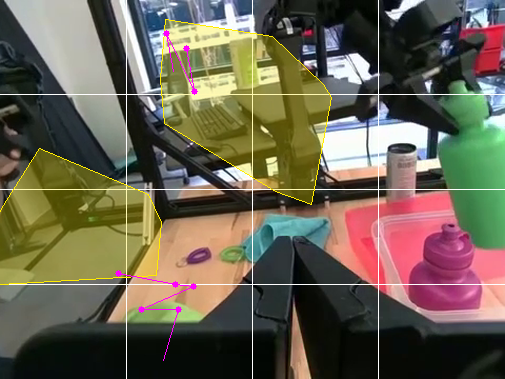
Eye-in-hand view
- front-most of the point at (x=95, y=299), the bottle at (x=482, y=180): the bottle at (x=482, y=180)
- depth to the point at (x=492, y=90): 327 cm
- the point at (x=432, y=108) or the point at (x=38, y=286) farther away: the point at (x=38, y=286)
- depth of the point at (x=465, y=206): 38 cm
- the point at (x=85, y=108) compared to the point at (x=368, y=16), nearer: the point at (x=368, y=16)
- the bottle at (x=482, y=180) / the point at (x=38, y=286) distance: 249 cm
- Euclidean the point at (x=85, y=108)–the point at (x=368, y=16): 352 cm
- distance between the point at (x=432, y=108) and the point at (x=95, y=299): 206 cm
